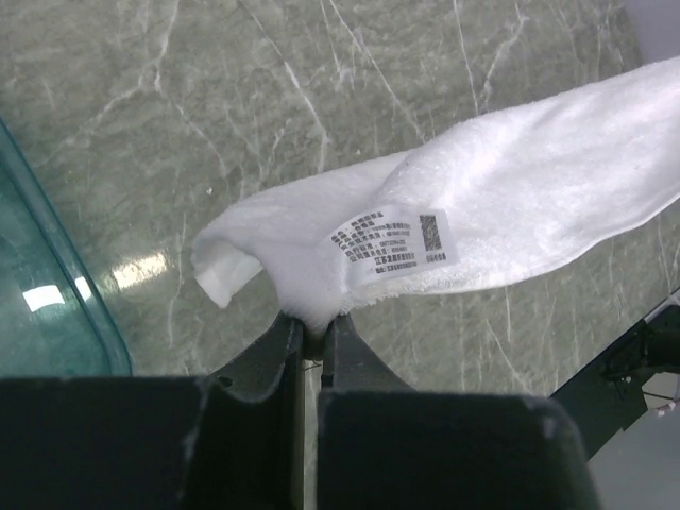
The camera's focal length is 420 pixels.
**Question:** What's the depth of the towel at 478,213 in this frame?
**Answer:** 18.5 cm

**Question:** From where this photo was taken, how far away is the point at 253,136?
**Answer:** 44.9 cm

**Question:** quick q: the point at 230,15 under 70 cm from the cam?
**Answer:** yes

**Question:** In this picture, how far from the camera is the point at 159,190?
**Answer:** 41.0 cm

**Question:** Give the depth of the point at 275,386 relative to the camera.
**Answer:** 7.4 cm

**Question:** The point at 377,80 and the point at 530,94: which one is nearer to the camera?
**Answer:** the point at 377,80

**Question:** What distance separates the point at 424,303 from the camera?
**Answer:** 51.5 cm

